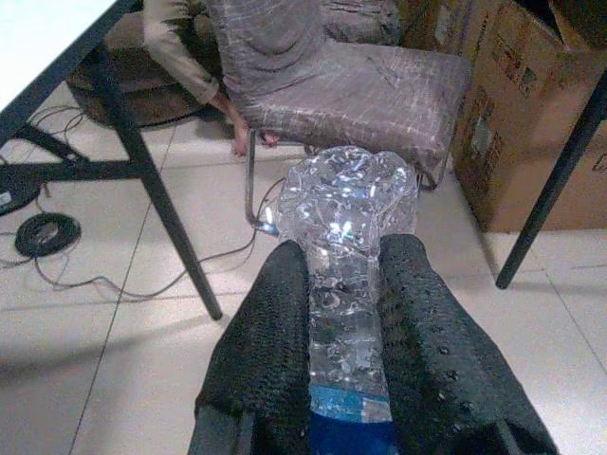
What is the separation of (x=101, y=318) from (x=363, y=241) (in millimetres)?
1000

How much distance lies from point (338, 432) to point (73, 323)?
40.67 inches

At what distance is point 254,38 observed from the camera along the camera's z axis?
2.502 feet

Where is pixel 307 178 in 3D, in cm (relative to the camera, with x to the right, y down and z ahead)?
(0.0, -1.5, 12.0)

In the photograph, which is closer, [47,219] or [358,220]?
[358,220]

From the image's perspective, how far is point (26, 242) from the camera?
3.528 ft

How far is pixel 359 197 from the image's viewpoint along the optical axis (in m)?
0.11

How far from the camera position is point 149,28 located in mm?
1102

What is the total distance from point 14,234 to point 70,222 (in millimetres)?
168

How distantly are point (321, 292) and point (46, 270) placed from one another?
1169mm

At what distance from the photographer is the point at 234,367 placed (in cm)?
6.0

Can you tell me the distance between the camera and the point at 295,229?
0.356 ft

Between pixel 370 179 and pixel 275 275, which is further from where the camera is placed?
pixel 370 179

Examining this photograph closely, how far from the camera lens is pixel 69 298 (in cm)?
97.1

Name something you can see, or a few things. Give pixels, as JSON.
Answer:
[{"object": "crumpled clear plastic bottle", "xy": [346, 246]}]

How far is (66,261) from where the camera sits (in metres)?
1.05

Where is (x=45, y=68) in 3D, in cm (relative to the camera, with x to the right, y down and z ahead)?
(-21.4, -13.0, 31.5)

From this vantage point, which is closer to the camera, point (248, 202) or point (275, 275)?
point (275, 275)
